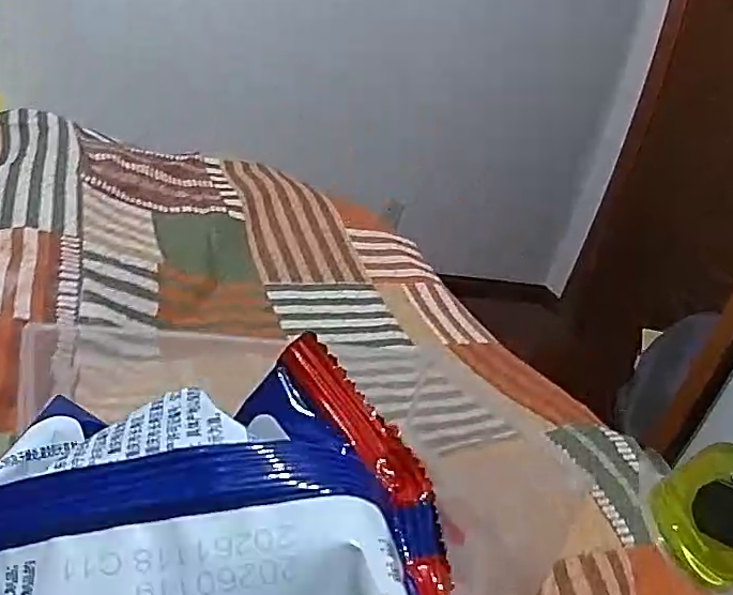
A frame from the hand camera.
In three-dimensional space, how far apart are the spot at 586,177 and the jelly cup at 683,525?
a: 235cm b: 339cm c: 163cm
a: 235cm
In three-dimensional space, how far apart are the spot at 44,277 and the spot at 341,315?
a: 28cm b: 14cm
a: 28cm
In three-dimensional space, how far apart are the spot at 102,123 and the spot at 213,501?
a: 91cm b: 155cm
b: 155cm
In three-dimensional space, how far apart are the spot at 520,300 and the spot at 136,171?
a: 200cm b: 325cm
a: 200cm
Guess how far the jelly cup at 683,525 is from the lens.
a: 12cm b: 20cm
b: 20cm
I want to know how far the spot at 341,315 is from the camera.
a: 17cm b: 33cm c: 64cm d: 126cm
c: 64cm
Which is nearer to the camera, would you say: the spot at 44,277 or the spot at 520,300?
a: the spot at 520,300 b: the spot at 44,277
b: the spot at 44,277
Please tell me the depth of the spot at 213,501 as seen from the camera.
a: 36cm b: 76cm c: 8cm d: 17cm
c: 8cm
